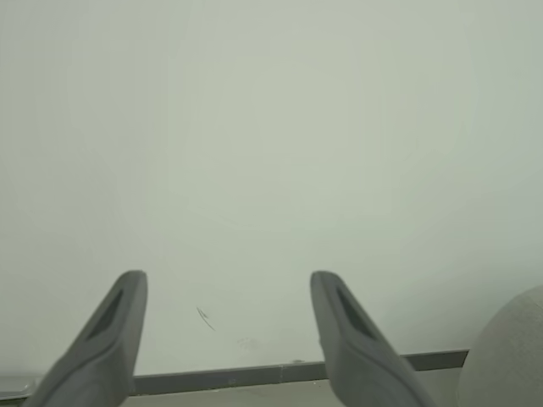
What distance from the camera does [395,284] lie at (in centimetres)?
86.6

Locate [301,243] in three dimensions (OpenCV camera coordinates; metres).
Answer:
(0.056, 0.076, 0.793)

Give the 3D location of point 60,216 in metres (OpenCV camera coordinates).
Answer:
(-0.359, 0.021, 0.685)

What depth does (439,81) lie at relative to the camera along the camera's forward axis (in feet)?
2.415

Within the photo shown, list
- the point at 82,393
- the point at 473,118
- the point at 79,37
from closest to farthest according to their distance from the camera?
the point at 82,393
the point at 79,37
the point at 473,118

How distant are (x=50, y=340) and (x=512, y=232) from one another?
939 mm

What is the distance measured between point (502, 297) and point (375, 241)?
0.347 metres

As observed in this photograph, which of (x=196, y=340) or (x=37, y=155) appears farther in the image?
(x=196, y=340)

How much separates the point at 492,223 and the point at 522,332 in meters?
0.311

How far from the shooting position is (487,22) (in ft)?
2.347

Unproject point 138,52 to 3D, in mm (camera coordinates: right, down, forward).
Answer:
(-202, -231, 634)

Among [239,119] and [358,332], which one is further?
[239,119]

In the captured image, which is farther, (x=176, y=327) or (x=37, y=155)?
(x=176, y=327)

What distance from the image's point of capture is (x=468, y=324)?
3.094ft

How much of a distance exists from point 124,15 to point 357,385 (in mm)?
664

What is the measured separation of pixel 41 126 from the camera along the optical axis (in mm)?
638

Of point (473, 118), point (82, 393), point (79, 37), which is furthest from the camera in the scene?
point (473, 118)

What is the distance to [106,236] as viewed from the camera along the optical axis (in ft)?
2.338

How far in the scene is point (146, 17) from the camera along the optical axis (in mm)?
621

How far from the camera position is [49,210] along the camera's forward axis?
678 millimetres

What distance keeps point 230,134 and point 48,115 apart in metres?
0.290

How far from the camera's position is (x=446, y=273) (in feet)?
2.891

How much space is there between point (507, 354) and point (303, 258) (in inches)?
14.03
